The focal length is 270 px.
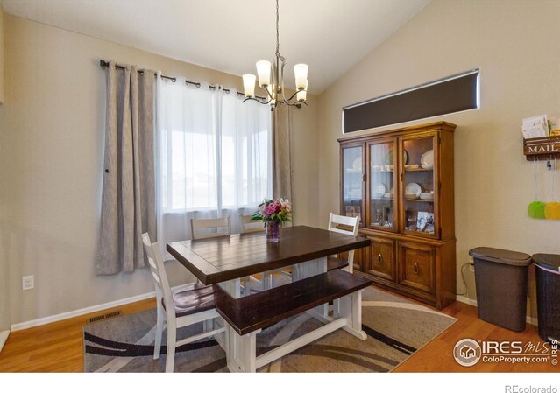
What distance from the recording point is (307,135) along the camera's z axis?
13.9ft

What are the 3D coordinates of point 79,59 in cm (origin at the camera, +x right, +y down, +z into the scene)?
(-187, -128, 248)

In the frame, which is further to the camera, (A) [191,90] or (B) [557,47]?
(A) [191,90]

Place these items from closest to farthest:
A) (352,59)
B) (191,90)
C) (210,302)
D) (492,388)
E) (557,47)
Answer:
(492,388) < (210,302) < (557,47) < (191,90) < (352,59)

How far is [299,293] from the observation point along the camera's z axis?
1.94 metres

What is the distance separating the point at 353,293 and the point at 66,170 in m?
2.77

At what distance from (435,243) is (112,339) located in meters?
3.00

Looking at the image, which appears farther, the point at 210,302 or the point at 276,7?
the point at 276,7

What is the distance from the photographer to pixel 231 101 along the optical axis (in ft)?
10.9

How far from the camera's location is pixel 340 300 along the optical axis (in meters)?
2.29

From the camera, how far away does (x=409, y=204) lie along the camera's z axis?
9.71 feet

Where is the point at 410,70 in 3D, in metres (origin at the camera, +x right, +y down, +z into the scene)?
(1.55, -1.50, 3.14)

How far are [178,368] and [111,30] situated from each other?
117 inches

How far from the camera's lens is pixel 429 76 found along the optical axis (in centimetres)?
298

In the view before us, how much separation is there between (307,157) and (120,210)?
268cm

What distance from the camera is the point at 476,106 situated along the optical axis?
268 cm

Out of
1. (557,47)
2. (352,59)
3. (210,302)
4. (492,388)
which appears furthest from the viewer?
(352,59)

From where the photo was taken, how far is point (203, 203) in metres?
3.14

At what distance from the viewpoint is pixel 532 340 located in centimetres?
209

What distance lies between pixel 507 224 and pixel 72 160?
13.5ft

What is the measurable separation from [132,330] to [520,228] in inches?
140

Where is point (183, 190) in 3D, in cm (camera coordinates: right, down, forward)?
(-109, -7, 301)

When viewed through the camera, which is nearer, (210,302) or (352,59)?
(210,302)
